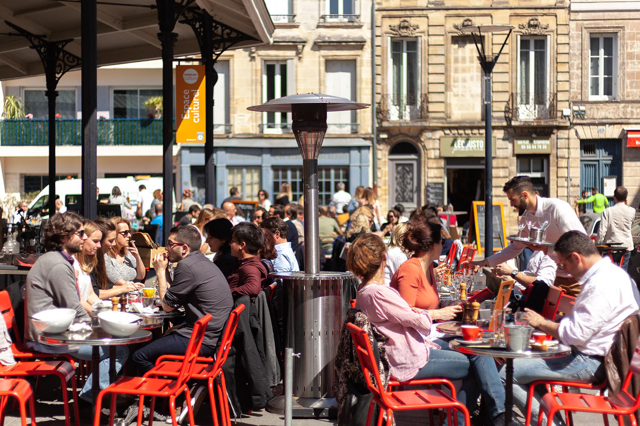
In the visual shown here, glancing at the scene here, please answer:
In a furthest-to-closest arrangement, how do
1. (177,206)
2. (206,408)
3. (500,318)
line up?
(177,206) → (206,408) → (500,318)

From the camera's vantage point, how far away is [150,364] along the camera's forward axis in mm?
5928

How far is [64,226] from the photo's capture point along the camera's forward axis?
5907 millimetres

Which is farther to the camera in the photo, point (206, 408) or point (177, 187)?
point (177, 187)

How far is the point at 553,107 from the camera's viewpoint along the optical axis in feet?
91.8

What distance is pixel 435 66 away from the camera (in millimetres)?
27997

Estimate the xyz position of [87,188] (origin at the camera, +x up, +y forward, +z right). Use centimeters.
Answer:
(25, 860, -241)

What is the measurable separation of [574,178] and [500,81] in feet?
13.2

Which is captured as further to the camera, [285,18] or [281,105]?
[285,18]

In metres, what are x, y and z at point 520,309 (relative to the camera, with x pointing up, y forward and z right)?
(-0.78, 6.81, 1.62)

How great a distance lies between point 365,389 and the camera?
5294 mm

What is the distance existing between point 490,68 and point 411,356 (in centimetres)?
1073

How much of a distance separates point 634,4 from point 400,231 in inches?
940

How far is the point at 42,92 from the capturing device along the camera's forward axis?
1339 inches

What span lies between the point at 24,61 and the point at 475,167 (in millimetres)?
15786

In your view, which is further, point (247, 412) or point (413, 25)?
point (413, 25)

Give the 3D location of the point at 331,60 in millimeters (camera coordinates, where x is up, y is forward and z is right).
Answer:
(5101, 28109, 378)

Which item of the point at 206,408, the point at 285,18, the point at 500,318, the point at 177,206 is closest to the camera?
the point at 500,318

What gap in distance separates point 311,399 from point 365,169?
21.4 metres

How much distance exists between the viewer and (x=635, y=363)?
4863mm

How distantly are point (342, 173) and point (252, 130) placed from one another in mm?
3360

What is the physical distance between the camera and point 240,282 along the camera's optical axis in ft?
21.5

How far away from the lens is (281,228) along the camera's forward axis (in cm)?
817
